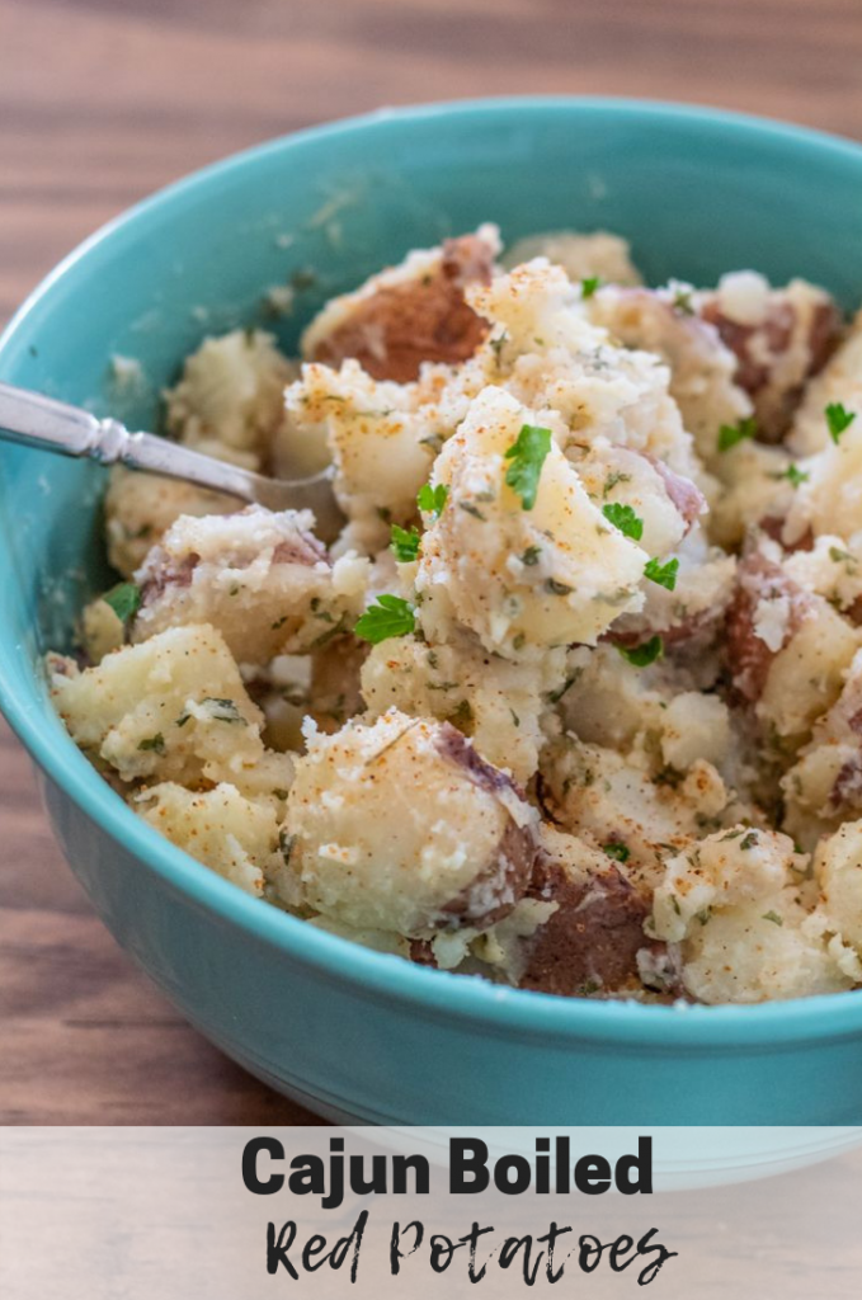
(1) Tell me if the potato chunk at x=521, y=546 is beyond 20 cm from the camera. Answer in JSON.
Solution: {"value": true}
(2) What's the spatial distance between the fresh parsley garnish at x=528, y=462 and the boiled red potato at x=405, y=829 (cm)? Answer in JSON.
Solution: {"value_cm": 6.6}
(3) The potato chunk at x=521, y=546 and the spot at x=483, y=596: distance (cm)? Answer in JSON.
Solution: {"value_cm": 1.2}
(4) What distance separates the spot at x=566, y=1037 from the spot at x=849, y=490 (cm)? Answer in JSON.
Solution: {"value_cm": 15.1}
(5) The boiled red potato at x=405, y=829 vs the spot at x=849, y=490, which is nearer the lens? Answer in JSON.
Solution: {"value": "boiled red potato at x=405, y=829"}
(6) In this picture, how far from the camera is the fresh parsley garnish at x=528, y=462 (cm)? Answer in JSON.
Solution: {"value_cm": 39.1}
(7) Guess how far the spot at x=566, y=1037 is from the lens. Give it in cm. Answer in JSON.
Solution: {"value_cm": 35.4}
